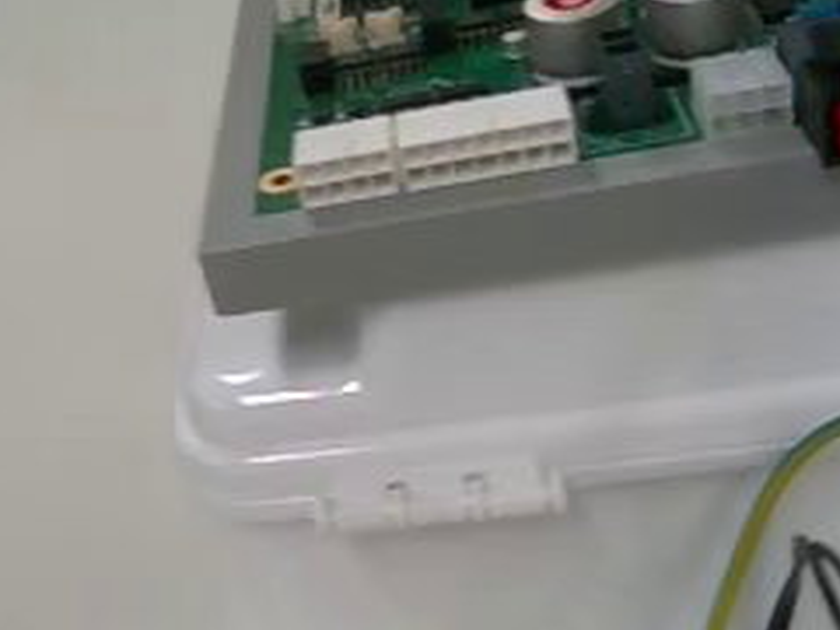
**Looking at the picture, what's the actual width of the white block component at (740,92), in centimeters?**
1.6 centimeters

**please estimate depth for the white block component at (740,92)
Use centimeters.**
24.3 centimeters

